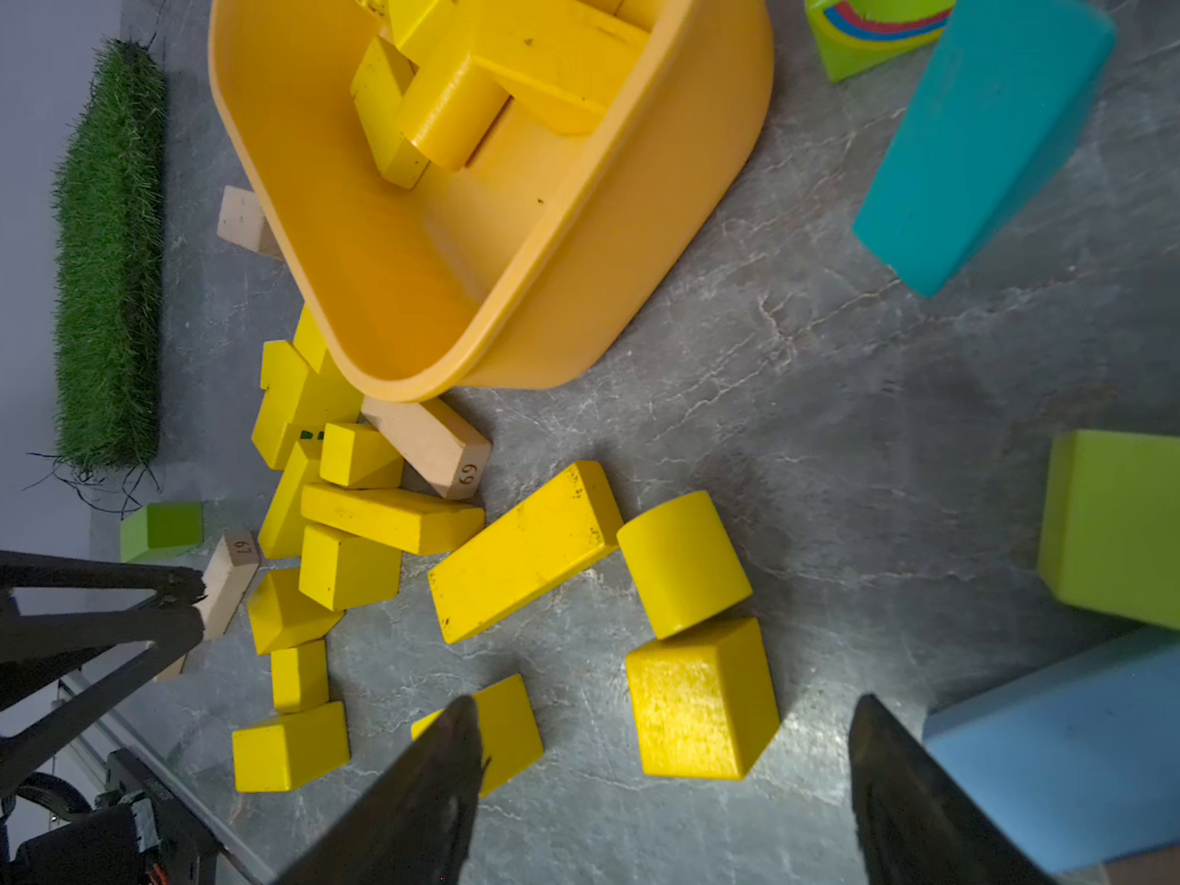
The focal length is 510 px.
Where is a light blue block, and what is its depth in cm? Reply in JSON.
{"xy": [1145, 746], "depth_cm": 9.7}
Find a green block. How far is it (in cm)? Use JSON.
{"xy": [1175, 520], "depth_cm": 8.6}
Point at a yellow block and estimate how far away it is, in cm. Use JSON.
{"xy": [703, 699], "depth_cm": 12.8}
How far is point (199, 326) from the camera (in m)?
0.39
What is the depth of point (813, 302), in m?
0.15
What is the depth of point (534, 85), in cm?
17.1
